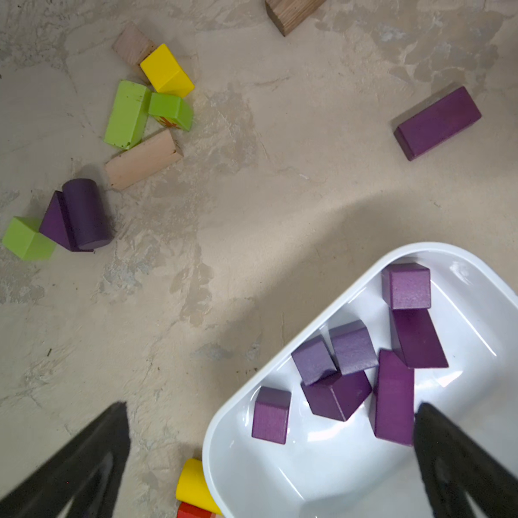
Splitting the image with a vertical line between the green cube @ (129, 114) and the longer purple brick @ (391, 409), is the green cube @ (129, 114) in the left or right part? left
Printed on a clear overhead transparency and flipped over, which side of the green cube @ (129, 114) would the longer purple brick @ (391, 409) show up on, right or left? left
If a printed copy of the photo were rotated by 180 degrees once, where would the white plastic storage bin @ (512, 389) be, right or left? left
